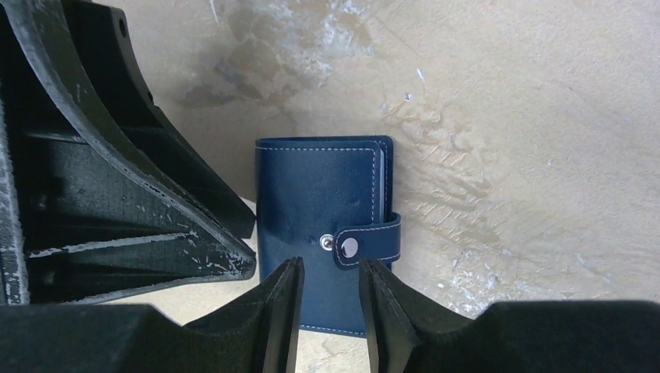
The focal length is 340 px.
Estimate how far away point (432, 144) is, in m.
0.185
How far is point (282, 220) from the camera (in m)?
0.177
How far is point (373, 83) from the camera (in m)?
0.185
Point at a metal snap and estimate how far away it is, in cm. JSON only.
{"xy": [349, 246], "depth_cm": 16.3}
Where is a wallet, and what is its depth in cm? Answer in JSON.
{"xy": [328, 223], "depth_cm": 17.1}
